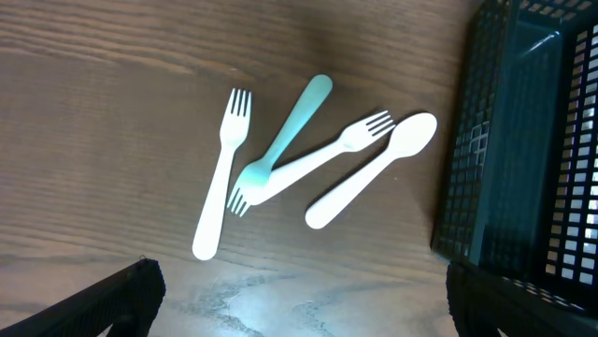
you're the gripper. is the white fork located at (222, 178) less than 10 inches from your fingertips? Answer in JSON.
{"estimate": true}

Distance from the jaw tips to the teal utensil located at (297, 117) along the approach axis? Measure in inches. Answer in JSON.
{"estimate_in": 8.6}

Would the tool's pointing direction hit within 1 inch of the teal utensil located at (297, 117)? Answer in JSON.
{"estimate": true}

